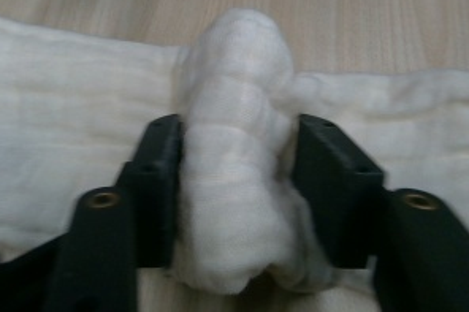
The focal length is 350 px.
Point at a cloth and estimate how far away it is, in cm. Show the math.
Location: (16, 105)
Opposite edges: (191, 284), (202, 34)
Span in pixels = sqrt((202 - 191)**2 + (284 - 34)**2) = 250 px
True span ~ 6.9 cm
Depth = focal length * true span / span in pixels = 350 * 6.9 / 250 = 9.7 cm
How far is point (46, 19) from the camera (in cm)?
14.0
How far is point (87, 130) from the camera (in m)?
0.097
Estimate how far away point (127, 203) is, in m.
0.065
